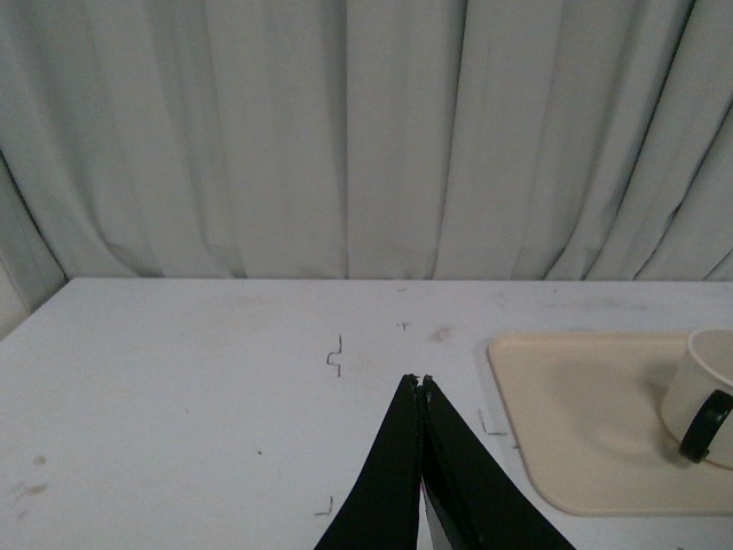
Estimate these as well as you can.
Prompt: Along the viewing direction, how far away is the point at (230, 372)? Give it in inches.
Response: The camera is 19.0 in from the point at (230, 372).

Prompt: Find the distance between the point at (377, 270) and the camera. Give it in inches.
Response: I'd say 24.7 in.

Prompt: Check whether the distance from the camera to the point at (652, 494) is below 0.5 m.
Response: Yes

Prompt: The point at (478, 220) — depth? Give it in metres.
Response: The camera is 0.572 m from the point at (478, 220).

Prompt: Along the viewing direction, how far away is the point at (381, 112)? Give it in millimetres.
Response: It's about 492 mm away.

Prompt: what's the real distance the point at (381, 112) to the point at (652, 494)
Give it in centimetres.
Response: Somewhere around 43.0 cm.

